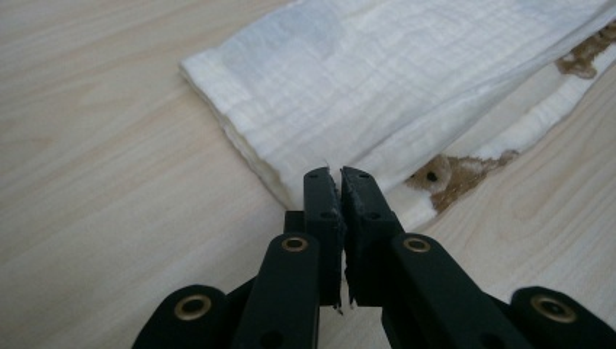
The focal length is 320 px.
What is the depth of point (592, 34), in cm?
20.2
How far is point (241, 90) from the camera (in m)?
0.166
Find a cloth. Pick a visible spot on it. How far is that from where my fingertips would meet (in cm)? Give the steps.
Where the fingertips would meet: at (335, 195), depth: about 11.4 cm
Cloth: at (371, 85), depth: about 17.7 cm
Ahead = object depth - fingertip depth = 17.7 - 11.4 = 6.3 cm
Right of the fingertips: about 2.6 cm
Down from the fingertips: about -5.8 cm
Total distance = sqrt(ahead^2 + right^2 + down^2) = sqrt(6.3^2 + 2.6^2 + (-5.8)^2) = 8.9 cm
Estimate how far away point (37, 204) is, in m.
0.138
